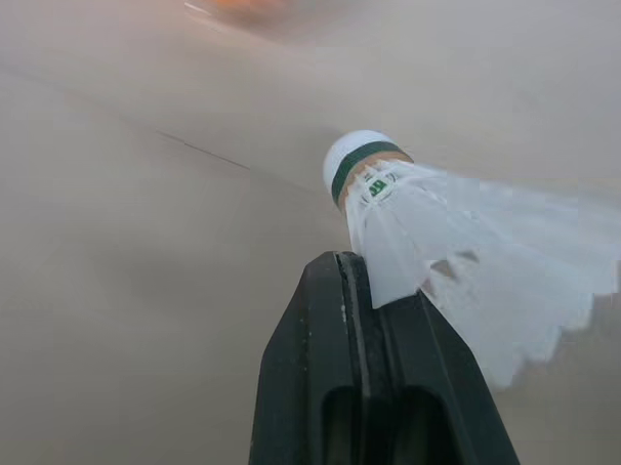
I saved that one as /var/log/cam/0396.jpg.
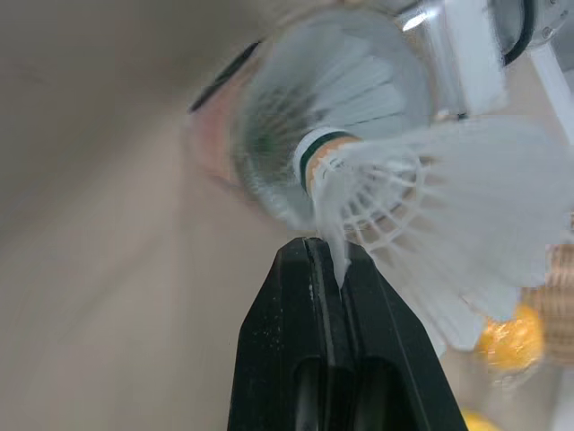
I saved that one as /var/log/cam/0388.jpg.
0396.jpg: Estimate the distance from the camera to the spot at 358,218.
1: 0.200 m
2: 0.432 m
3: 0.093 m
3
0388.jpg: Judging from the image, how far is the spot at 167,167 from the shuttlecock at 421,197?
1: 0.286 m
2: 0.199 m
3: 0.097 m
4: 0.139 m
4
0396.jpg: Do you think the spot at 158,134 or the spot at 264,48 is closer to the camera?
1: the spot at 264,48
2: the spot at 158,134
2
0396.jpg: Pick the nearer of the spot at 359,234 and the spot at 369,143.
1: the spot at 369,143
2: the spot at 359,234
2
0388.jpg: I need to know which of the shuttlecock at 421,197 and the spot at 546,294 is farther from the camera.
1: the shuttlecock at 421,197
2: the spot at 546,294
2
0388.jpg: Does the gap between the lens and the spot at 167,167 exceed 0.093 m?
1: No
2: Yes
2
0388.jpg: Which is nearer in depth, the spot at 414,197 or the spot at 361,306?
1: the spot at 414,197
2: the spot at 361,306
2
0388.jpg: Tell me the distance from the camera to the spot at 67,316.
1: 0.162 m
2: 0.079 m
1
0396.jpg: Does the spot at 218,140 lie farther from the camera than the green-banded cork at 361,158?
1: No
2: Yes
2
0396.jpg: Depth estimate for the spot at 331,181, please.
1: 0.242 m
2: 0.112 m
2
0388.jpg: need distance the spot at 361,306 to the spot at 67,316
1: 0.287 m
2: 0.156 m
2
